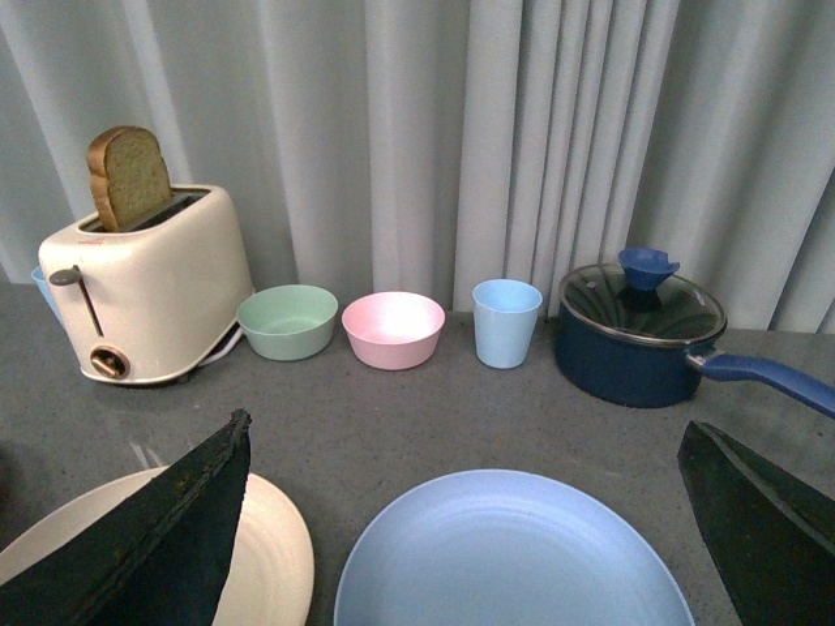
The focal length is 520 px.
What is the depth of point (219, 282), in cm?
61.0
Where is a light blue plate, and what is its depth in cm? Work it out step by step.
Position in the image: (516, 554)
Edges: (355, 547), (650, 547)
Span in pixels = 650 - 355 = 295 px
Actual span: about 20.6 cm
Distance from the camera = focal length * actual span / span in pixels = 520 * 20.6 / 295 = 36.3 cm
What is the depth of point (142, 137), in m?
0.561
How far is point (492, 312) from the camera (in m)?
0.553
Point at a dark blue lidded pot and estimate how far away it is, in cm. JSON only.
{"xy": [639, 344], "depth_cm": 49.3}
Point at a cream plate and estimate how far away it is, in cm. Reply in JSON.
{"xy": [281, 554], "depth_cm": 36.5}
